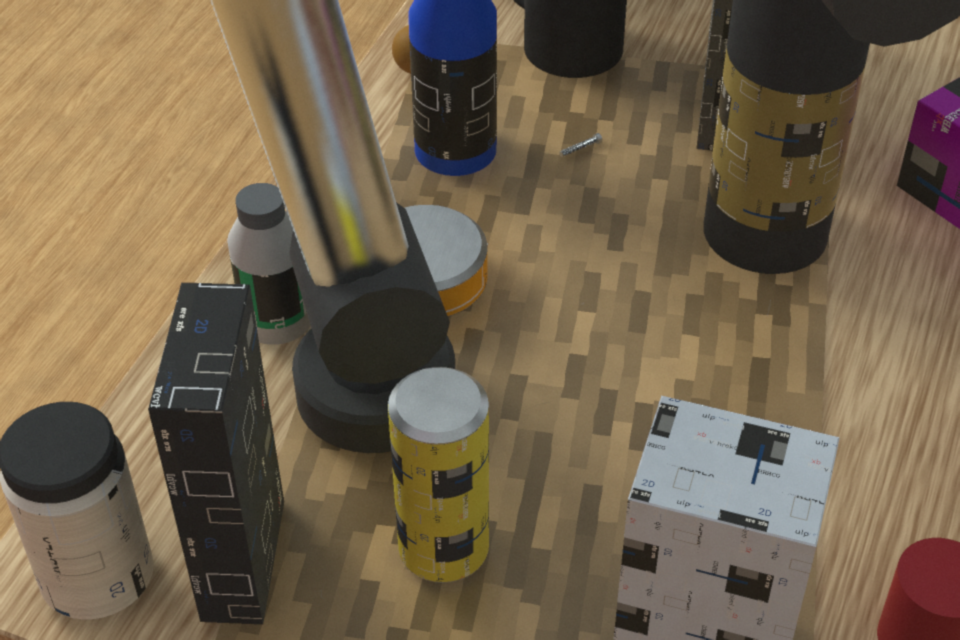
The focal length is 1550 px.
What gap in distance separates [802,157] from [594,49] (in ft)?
0.87

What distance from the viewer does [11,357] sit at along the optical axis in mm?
2171

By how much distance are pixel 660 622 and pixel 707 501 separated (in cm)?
9.6

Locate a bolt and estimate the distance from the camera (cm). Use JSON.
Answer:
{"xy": [581, 145], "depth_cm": 115.9}

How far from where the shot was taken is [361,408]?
0.94 meters

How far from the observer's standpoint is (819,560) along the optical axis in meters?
0.91

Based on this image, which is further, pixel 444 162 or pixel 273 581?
pixel 444 162

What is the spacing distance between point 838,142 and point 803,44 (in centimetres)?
9.3

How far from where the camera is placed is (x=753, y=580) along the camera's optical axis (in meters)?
0.74

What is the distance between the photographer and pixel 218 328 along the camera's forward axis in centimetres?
78.0

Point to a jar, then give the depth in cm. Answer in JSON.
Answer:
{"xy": [75, 509], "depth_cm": 80.6}

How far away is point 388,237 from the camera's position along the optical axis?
87.0 centimetres

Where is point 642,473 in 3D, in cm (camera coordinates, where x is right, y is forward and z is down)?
(7.8, 74.2, 7.3)

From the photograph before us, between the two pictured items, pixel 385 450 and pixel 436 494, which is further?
pixel 385 450

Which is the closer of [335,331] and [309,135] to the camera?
[309,135]

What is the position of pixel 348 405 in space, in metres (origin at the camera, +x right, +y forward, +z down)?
(-0.080, 0.943, 0.052)

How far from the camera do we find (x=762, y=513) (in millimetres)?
725

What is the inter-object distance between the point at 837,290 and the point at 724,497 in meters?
0.37

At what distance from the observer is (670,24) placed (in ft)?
4.19
